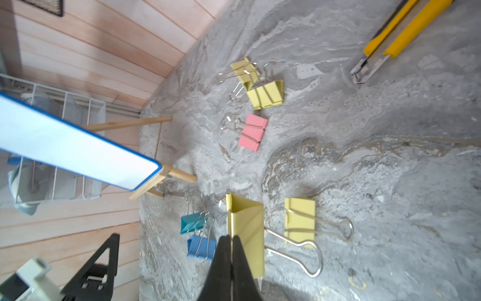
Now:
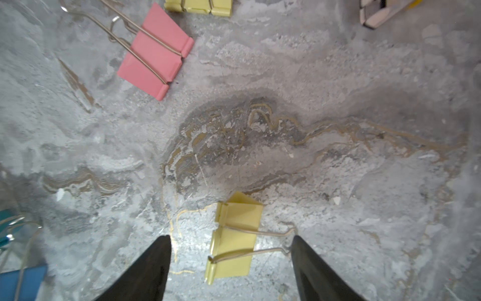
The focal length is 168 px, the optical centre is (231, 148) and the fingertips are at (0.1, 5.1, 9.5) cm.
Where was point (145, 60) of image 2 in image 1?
[248, 135]
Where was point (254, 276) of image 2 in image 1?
[326, 259]
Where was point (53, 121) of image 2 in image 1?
[217, 169]
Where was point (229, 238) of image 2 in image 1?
[294, 220]
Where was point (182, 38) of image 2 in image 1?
[262, 120]
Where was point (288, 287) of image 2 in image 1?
[356, 271]
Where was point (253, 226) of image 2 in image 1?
[310, 213]
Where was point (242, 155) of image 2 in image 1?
[302, 173]
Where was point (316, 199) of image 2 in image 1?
[361, 198]
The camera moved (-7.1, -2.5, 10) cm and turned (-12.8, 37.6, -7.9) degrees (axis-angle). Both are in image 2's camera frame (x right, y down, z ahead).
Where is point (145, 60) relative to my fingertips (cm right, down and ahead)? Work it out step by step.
Same point in image 1: (248, 135)
Lens distortion: small, but non-square pixels can throw off triangulation
Estimated depth ≈ 11.8 cm
Right of the camera ≈ -6.0 cm
Down from the camera ≈ -5.8 cm
From the fingertips = (right, down, depth) - fingertips = (-6.0, -5.8, 11.8) - (0.1, 5.1, 9.5) = (-6.1, -10.9, 2.3) cm
If I closed now, would that point be between the fingertips? no
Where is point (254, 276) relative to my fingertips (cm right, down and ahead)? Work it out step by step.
Same point in image 1: (326, 259)
Lens distortion: small
With the camera's turn undone = (326, 259) rotated by (12.8, -37.6, 7.9) degrees = (193, 206)
Parallax in y = 206 - 276 = -70 px
Pixels from centre = 206 - 148 = 58 px
Depth = (focal length * move down - pixels from centre * move ahead) / parallax = (168 * (-2.5) - 58 * 10) / (-70) = (-420 - 580) / (-70) = -1000 / (-70) = 14.3 cm
Right of the camera ≈ 2.0 cm
Down from the camera ≈ 10.2 cm
From the fingertips = (right, down, depth) - fingertips = (2.0, 10.2, 14.3) - (0.1, 5.1, 9.5) = (1.9, 5.1, 4.8) cm
If I closed now, would that point be between the fingertips? no
